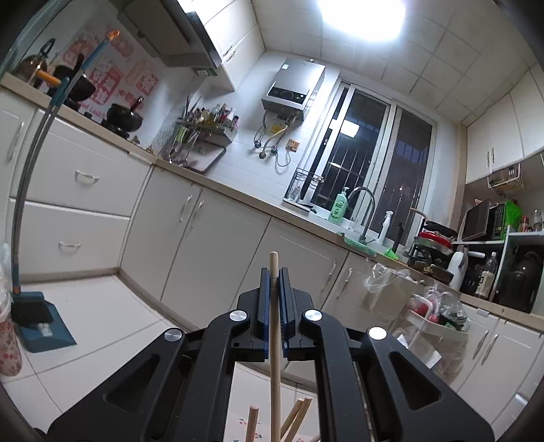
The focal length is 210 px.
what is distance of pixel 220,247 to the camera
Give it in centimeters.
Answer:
94.0 centimeters or so.
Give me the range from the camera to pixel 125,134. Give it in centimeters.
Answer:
Approximately 93.6 centimeters.
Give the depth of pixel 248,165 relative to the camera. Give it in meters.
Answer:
Pixel 248,165 sits about 1.519 meters away.
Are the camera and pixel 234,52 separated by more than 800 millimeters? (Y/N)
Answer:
Y.
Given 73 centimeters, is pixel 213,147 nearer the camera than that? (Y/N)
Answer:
N.
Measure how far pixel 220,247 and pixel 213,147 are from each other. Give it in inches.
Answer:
36.5 inches
